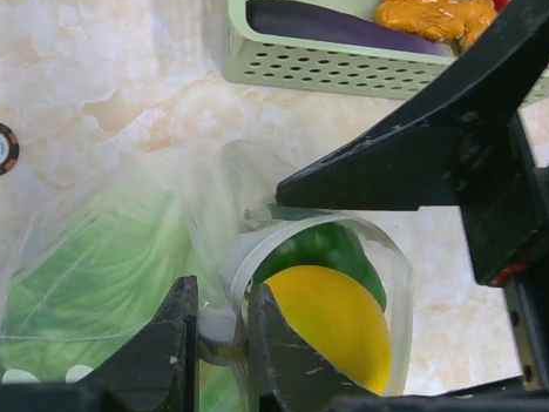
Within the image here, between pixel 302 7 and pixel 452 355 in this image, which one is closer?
pixel 302 7

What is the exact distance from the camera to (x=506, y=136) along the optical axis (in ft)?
0.622

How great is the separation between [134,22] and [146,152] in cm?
10.0

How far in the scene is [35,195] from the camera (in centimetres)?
33.1

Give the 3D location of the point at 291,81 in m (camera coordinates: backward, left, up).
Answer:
(-0.393, -0.012, 0.094)

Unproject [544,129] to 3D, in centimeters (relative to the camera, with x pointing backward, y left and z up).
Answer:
(-48.1, -24.0, 6.8)

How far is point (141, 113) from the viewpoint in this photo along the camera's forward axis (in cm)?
36.6

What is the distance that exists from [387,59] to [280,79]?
8.1cm

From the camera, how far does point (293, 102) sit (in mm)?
407

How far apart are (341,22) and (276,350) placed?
328mm

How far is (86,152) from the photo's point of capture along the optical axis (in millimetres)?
348

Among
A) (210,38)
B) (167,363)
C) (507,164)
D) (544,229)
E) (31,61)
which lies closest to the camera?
(167,363)

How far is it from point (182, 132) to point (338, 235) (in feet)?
0.627

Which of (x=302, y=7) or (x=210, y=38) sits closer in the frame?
(x=302, y=7)

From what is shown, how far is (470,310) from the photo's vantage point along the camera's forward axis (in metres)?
0.423

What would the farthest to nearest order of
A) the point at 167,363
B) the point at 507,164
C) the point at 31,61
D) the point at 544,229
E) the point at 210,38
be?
the point at 210,38 → the point at 31,61 → the point at 507,164 → the point at 544,229 → the point at 167,363

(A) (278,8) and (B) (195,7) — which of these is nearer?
(A) (278,8)

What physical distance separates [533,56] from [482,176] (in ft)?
0.182

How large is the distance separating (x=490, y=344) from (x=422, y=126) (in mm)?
305

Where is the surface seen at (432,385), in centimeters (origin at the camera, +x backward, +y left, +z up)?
(-40.0, -12.1, -14.0)

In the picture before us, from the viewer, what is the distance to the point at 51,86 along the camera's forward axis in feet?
1.143

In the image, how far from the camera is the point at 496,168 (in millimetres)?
195

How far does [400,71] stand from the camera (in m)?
0.374
